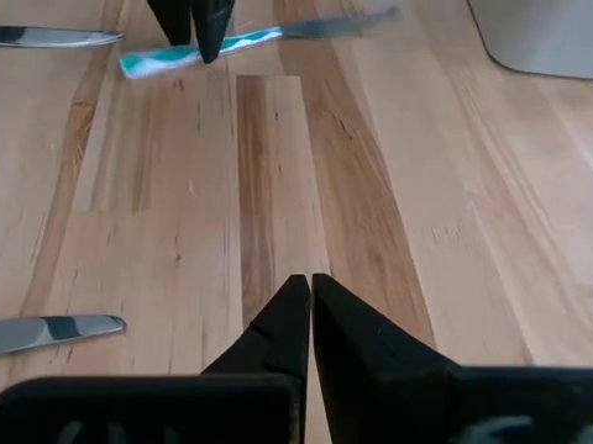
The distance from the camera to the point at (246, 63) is 282 mm.
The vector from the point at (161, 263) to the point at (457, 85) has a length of 241 mm.
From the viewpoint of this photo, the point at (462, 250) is 217 mm away.
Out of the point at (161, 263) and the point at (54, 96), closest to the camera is the point at (161, 263).
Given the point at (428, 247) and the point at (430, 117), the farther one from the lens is the point at (430, 117).
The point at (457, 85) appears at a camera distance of 296 mm.
